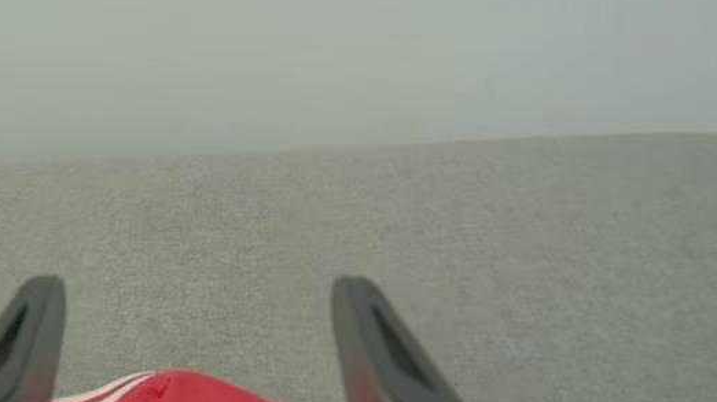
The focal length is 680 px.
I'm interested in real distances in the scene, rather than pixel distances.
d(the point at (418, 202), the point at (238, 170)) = 118 millimetres
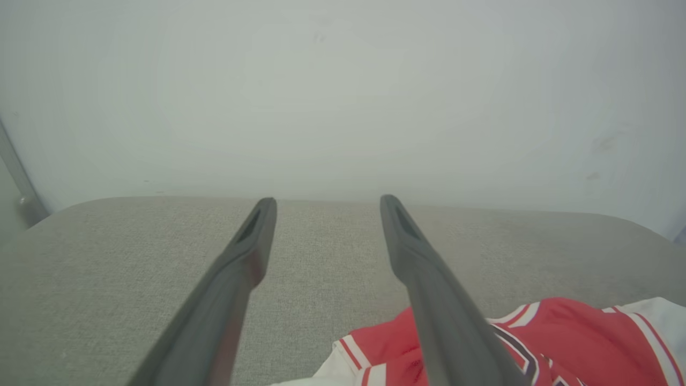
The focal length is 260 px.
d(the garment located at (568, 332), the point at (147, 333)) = 368 millimetres
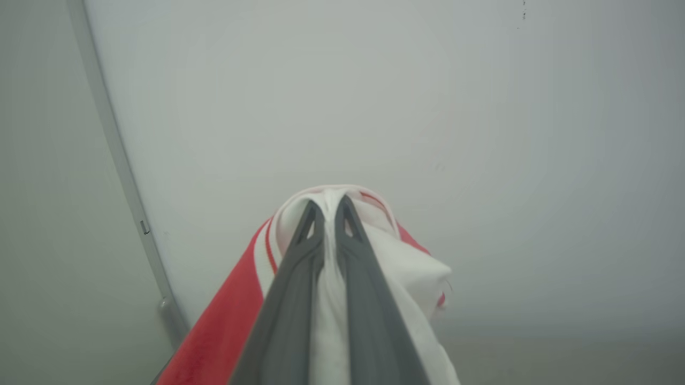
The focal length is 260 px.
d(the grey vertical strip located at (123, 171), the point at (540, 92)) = 817 millimetres
